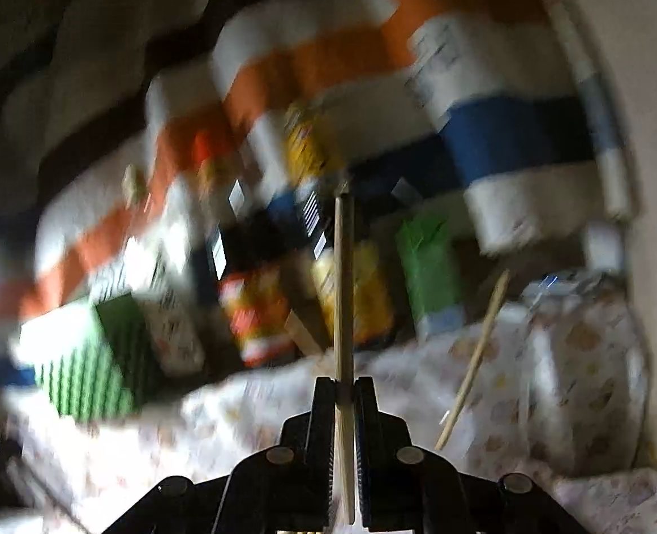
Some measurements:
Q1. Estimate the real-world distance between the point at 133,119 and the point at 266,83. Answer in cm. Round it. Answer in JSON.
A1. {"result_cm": 22}

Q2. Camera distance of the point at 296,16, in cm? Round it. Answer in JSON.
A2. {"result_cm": 30}

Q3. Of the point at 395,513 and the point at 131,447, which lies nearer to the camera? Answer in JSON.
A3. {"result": "point at 395,513"}

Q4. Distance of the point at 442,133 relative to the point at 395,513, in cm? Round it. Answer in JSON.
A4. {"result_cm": 34}

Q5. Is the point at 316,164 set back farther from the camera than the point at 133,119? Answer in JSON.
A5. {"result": false}

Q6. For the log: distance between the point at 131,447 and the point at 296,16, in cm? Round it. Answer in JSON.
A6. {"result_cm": 53}

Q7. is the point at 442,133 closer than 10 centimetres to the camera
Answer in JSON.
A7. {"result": false}

